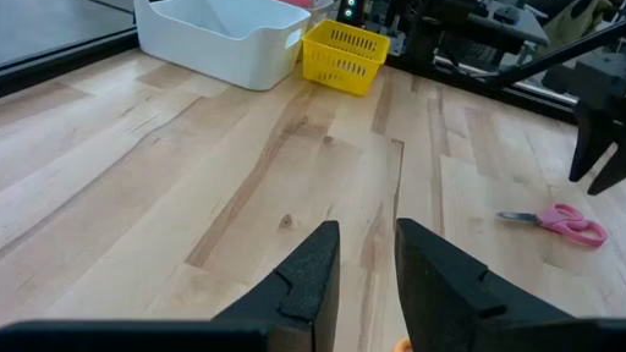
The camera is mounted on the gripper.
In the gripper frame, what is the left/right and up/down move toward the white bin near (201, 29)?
left: 6.4 inches / up: 1.9 inches

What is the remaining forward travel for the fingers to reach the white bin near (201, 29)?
~15.1 inches

